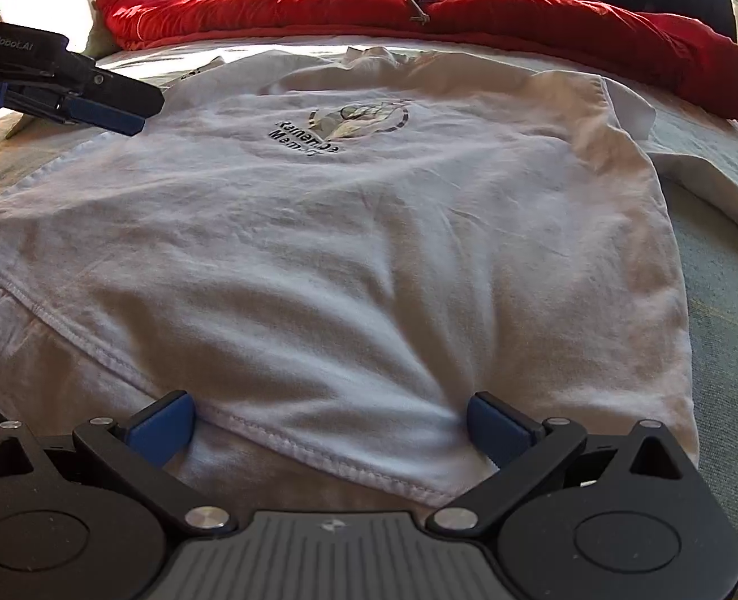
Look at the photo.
**Question:** What's the range from the camera to the point at (180, 17)?
**Answer:** The camera sees the point at (180, 17) at a depth of 855 millimeters.

**Question:** What's the depth of the white T-shirt at (325, 227) in this frame?
**Answer:** The white T-shirt at (325, 227) is at a depth of 198 millimeters.

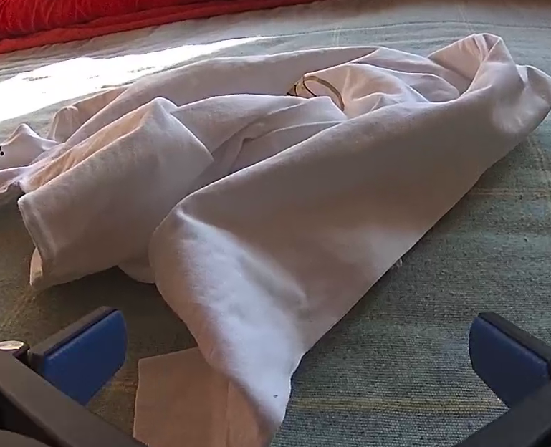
**Question:** What's the range from the camera to the white long-sleeved shirt at (262, 193)?
**Answer:** The camera sees the white long-sleeved shirt at (262, 193) at a depth of 245 millimeters.

**Question:** What's the depth of the point at (274, 16) in this frame?
**Answer:** The point at (274, 16) is at a depth of 720 millimeters.

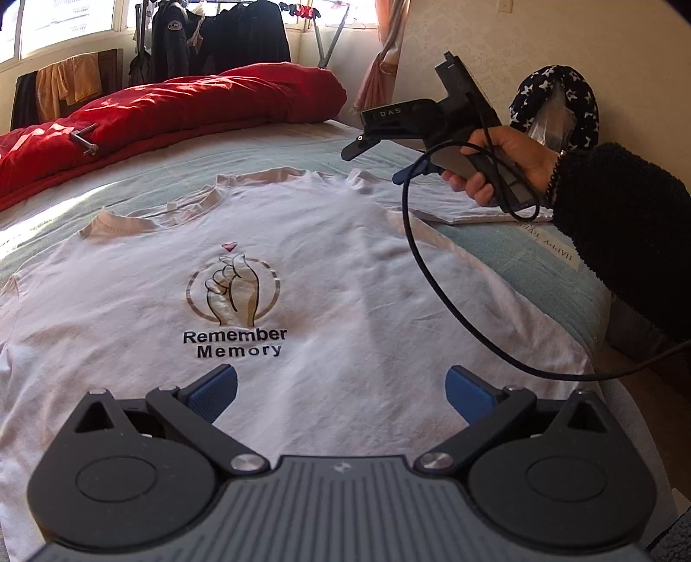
**Question:** What's the range from the camera to the white T-shirt at (345, 268)?
**Answer:** The camera sees the white T-shirt at (345, 268) at a depth of 285 millimeters.

**Question:** What's the depth of the rack at (334, 38) in this frame?
**Answer:** The rack at (334, 38) is at a depth of 1843 millimeters.

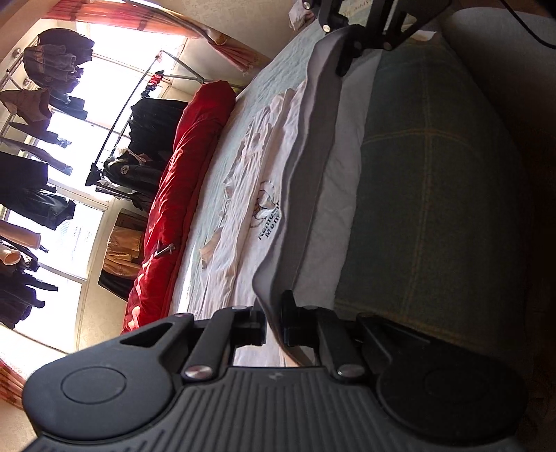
**Question:** What's the range from the camera to the bed at (434, 195)?
**Answer:** The camera sees the bed at (434, 195) at a depth of 156 millimeters.

**Question:** What's the depth of the rolled red quilt at (181, 195) in this frame?
**Answer:** The rolled red quilt at (181, 195) is at a depth of 881 millimeters.

